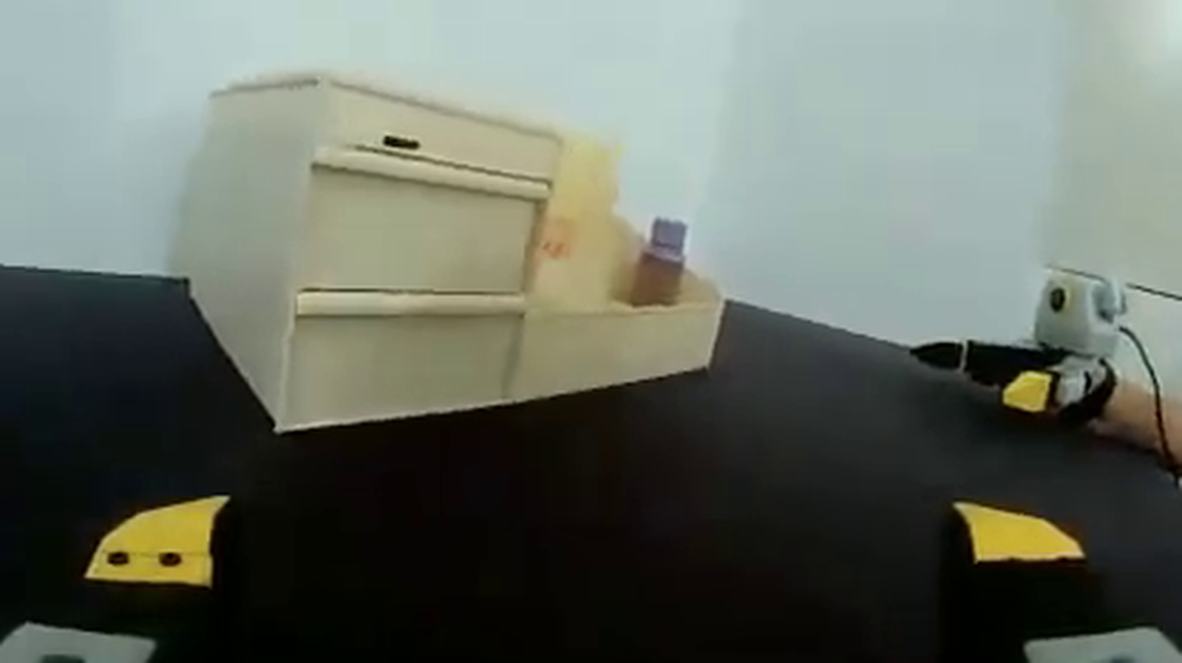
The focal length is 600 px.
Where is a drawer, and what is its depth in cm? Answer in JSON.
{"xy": [395, 225], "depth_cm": 24.4}
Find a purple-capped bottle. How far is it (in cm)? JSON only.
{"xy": [661, 262], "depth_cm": 45.1}
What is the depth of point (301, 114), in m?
0.216
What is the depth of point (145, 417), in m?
0.191
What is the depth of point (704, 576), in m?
0.177
